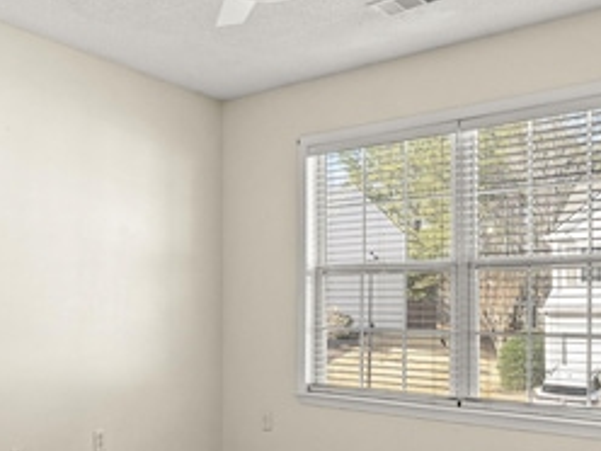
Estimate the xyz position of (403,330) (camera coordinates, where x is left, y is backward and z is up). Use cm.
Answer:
(-61, -422, -65)

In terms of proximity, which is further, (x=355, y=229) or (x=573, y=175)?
(x=355, y=229)

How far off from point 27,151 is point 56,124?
258 mm

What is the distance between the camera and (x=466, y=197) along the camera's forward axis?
4.03m

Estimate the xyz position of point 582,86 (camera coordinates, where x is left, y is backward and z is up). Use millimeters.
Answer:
(-1362, -3653, 657)

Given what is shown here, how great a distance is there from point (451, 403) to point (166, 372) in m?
1.77

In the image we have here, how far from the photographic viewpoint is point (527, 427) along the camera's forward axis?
3628 mm

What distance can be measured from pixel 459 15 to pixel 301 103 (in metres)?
1.28

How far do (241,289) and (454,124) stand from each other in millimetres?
1766

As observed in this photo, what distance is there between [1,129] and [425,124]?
7.61ft

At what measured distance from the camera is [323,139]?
4.54 m

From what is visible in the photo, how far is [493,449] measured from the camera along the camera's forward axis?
3.71 metres

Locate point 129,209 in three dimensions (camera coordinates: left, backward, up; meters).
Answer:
(1.05, -4.21, 0.08)

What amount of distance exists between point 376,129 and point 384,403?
1640 mm

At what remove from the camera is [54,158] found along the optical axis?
12.4 feet

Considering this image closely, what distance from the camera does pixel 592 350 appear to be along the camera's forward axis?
11.7ft

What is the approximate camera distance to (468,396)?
3.90 m

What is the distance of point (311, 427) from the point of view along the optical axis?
14.3 feet

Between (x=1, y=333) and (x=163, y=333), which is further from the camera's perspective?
(x=163, y=333)

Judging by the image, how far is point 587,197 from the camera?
3645mm
